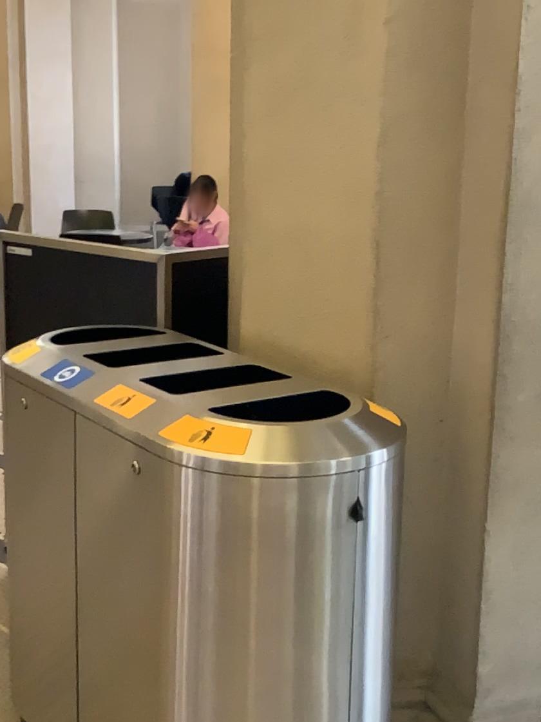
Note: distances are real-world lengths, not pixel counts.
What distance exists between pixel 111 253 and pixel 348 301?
973 mm

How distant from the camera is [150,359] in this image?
242 centimetres

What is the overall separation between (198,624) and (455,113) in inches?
46.5

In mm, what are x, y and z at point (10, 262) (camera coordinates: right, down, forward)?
(-831, -314, 3337)

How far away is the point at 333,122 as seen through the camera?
7.58 ft

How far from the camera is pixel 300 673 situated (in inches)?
73.4

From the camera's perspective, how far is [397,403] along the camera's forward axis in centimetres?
234

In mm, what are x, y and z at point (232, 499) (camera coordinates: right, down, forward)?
(-65, 240, 1802)

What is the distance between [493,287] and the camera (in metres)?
2.16

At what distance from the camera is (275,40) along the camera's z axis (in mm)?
2445

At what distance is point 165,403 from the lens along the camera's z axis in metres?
2.07

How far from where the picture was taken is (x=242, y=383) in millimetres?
2290

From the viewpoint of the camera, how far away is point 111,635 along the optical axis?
2197mm

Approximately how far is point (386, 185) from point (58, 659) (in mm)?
1362

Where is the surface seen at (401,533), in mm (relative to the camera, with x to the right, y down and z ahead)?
(310, 407, 2440)
